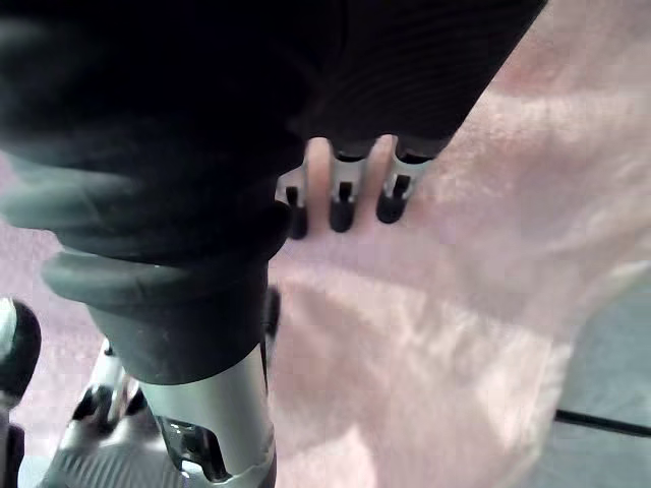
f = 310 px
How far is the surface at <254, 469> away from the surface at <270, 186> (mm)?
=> I get 82 mm.
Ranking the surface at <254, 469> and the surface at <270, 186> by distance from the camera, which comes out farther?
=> Farther: the surface at <254, 469>
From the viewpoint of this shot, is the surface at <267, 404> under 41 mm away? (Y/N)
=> N
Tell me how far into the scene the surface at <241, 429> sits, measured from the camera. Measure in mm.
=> Estimated at 81 mm.
